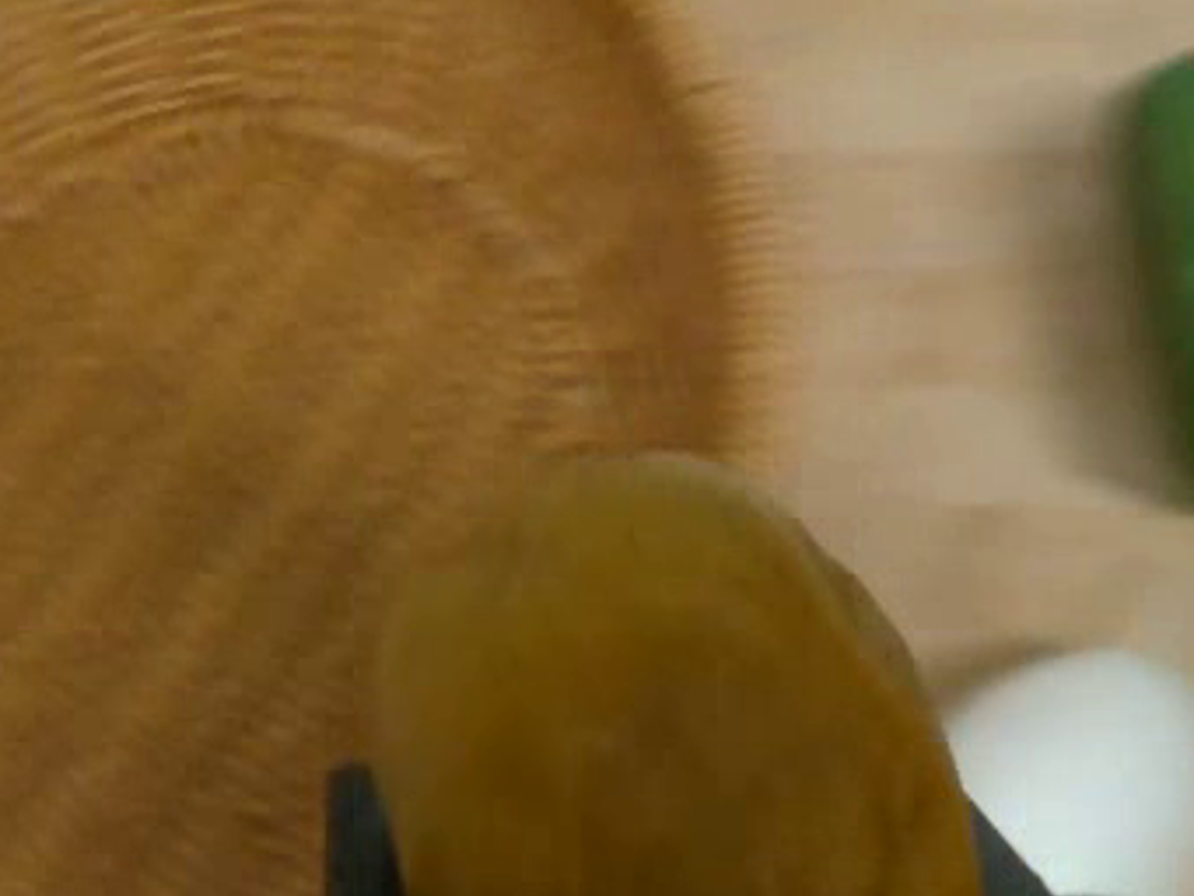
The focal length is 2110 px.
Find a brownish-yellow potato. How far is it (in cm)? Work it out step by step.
Position in the image: (667, 771)
Endpoints: (400, 854), (962, 811)
Size in pixels = √((962 - 400)² + (854 - 811)²) = 564 px
Physical size ≈ 4.2 cm
Distance = focal length × physical size / size in pixels = 2110 × 4.2 / 564 = 15.7 cm
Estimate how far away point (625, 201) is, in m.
0.425
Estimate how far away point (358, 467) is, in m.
0.445
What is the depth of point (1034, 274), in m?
0.413
